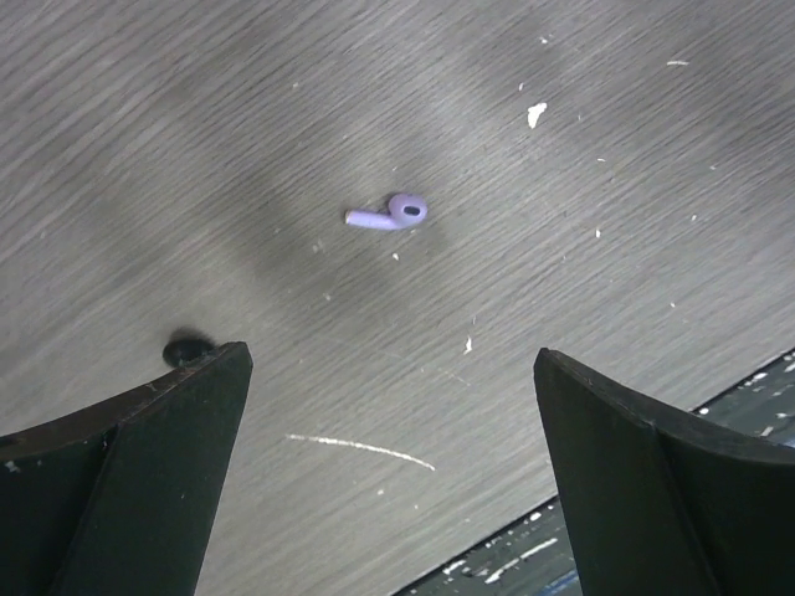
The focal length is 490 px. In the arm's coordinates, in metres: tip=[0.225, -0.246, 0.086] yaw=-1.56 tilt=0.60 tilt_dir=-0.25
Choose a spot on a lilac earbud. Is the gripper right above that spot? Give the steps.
Lilac earbud: pixel (395, 212)
Where the gripper would land: (364, 292)
Gap right in the picture ~ 0.011 m
Gap up in the picture ~ 0.036 m
Picture right, in the arm's axes = (cos(yaw), sin(yaw)) = (cos(-1.56), sin(-1.56)) = (0.011, -1.000)
Picture up, in the arm's axes = (-sin(yaw), cos(yaw)) = (1.000, 0.011)
Move = gap right * picture right + gap up * picture up = 0.011 * (0.011, -1.000) + 0.036 * (1.000, 0.011) = (0.036, -0.011) m
New position = tip + move = (0.225, -0.246) + (0.036, -0.011) = (0.261, -0.257) m
Length of the move = sqrt(0.036**2 + (-0.011)**2) = 0.038 m
Lined up (within 0.02 m)? 0.038 >= 0.02, so no
